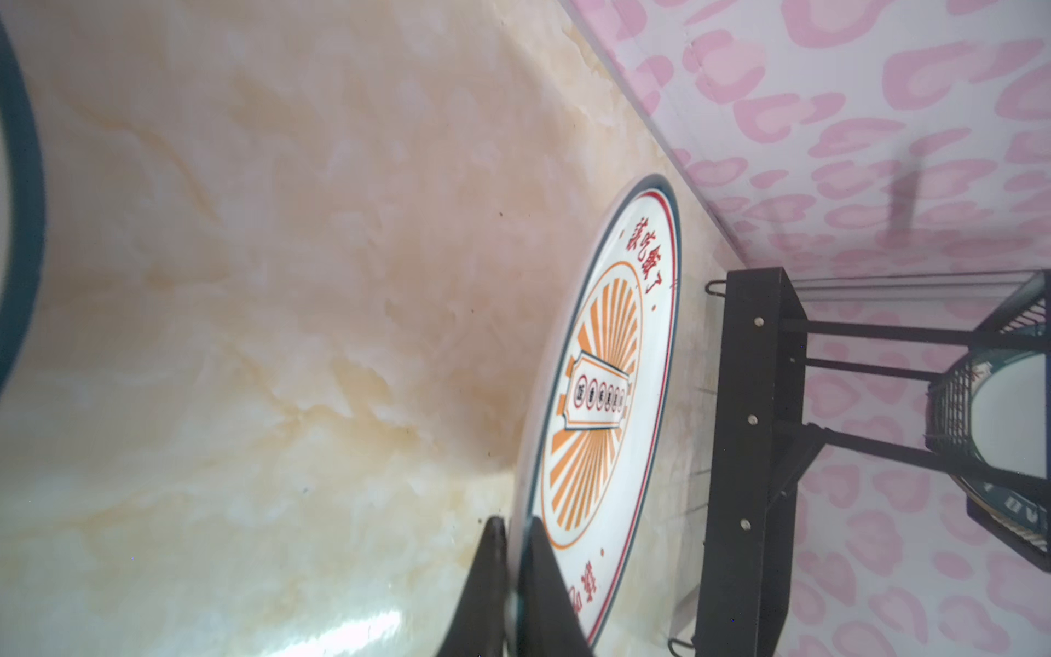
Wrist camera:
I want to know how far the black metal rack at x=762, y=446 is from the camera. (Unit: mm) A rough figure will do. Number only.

359

